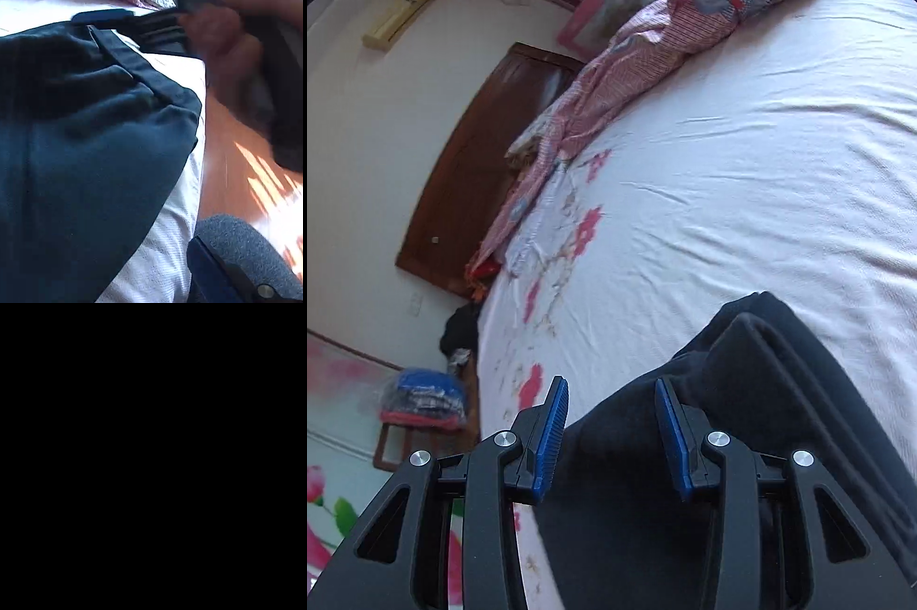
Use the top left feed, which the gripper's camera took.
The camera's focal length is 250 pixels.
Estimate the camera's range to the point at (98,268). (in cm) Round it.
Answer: 15 centimeters.
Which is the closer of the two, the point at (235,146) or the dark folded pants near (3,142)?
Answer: The dark folded pants near (3,142).
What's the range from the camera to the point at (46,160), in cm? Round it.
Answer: 18 centimeters.
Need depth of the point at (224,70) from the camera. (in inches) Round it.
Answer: 5 inches.
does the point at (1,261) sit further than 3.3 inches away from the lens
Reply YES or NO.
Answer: YES.
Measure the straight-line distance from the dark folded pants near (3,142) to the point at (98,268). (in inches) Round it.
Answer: 5 inches.
